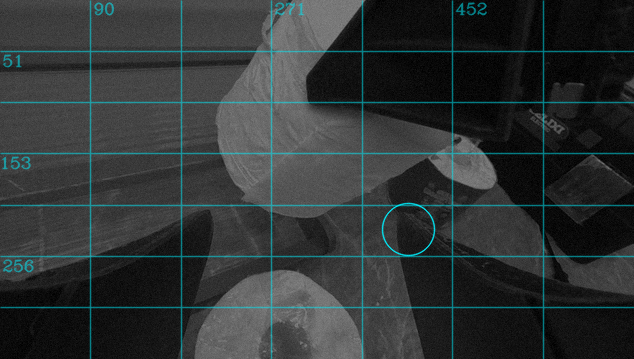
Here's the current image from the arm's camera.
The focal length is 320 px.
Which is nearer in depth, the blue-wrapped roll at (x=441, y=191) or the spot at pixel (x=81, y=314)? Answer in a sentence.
That would be the spot at pixel (x=81, y=314).

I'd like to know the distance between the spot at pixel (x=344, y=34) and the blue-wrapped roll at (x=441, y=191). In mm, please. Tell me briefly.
Approximately 330 millimeters.

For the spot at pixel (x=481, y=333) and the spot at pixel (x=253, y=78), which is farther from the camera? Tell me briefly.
The spot at pixel (x=253, y=78).

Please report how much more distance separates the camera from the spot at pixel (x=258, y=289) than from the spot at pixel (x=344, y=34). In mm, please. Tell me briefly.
About 110 millimeters further away.

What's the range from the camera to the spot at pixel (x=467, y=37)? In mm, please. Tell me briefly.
94 millimeters.

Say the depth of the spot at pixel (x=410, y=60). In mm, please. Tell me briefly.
About 108 millimeters.

